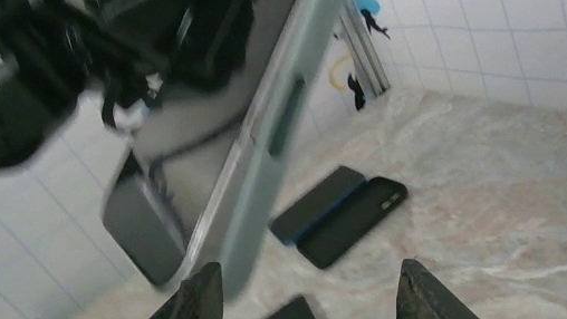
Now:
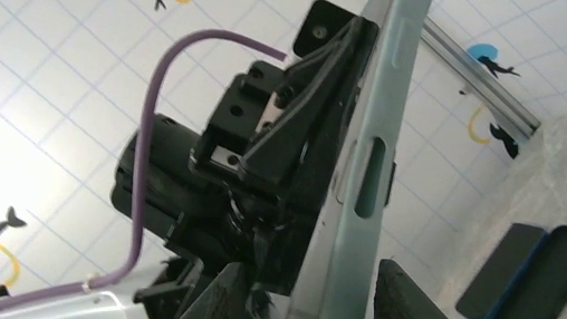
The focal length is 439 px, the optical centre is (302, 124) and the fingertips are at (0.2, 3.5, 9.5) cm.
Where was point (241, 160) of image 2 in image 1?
[102, 9]
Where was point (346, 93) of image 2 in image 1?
out of view
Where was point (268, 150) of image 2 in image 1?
[142, 13]
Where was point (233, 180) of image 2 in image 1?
[90, 25]
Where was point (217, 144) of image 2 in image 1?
out of view
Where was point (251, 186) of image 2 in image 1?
[111, 37]
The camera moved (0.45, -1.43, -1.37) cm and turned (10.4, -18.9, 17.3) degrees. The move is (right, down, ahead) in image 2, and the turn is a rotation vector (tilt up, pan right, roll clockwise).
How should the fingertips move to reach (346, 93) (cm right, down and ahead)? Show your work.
Same point in image 1: out of view, so can't triangulate
Depth by eye ≈ 17.6 cm
Right of the camera = (x − centre x) × depth / focal length = (346 − 302) × 17.6 / 439 = 1.8 cm
Down from the camera = (y − centre y) × depth / focal length = (93 − 124) × 17.6 / 439 = -1.2 cm
Offset = (right, down, depth) − fingertips = (1.8, -1.2, 17.6) − (0.2, 3.5, 9.5) = (1.6, -4.7, 8.1) cm
Between the fingers? no
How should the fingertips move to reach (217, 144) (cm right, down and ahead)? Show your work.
Same point in image 1: out of view, so can't triangulate
Depth by eye ≈ 22.0 cm
Right of the camera = (x − centre x) × depth / focal length = (217 − 302) × 22.0 / 439 = -4.3 cm
Down from the camera = (y − centre y) × depth / focal length = (144 − 124) × 22.0 / 439 = 1.0 cm
Offset = (right, down, depth) − fingertips = (-4.3, 1.0, 22.0) − (0.2, 3.5, 9.5) = (-4.5, -2.5, 12.5) cm
Between the fingers? no
